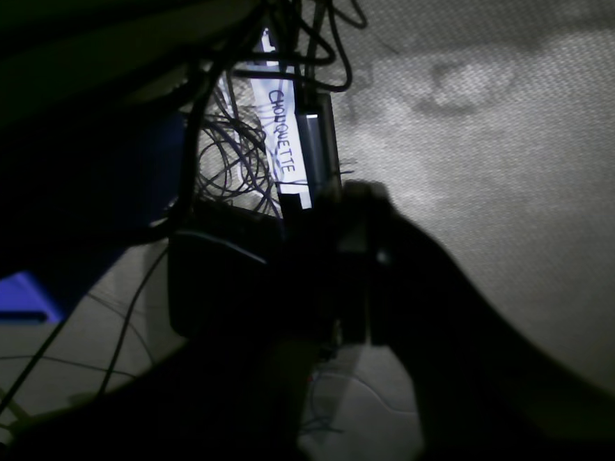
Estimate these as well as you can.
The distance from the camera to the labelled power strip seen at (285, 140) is 654mm.
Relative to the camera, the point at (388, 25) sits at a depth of 582mm.
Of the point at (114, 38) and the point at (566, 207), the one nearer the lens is the point at (114, 38).
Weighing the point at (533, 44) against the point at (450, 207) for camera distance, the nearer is the point at (533, 44).
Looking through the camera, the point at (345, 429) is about 1094mm away.
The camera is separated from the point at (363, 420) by 1067mm.
